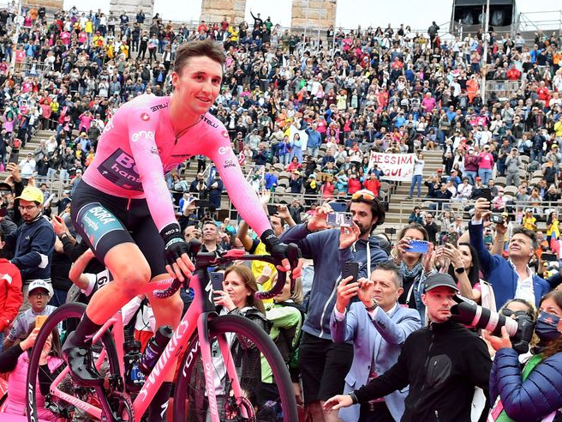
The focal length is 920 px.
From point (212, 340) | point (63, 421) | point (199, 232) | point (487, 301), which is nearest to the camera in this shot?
point (212, 340)

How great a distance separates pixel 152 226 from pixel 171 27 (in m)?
34.5

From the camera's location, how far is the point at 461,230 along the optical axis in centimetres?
1699

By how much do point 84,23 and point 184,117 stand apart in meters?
34.3

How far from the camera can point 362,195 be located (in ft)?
20.7

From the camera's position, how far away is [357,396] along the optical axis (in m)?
5.45

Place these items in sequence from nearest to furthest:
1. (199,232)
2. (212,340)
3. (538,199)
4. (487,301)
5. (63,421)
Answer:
(212,340)
(63,421)
(487,301)
(199,232)
(538,199)

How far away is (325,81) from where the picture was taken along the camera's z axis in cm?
3193

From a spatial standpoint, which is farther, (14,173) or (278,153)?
(278,153)

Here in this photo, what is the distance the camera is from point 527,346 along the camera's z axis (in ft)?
16.8

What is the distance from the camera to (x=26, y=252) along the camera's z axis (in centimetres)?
808

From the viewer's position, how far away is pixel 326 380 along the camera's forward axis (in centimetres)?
618

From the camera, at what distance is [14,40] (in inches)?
1341

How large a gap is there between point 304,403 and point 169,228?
10.6 feet

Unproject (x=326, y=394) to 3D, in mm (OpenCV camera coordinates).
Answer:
(308, 1238, 6191)

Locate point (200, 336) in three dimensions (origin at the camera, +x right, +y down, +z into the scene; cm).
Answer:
(-33, 52, 376)

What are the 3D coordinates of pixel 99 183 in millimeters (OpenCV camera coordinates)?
(-881, -135, 4440)

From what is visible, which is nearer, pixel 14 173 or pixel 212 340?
pixel 212 340

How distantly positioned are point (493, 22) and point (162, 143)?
37.3 meters

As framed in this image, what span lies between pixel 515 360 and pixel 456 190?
683 inches

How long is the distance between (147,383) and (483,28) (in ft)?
110

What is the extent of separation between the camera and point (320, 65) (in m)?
33.7

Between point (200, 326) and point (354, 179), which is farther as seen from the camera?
point (354, 179)
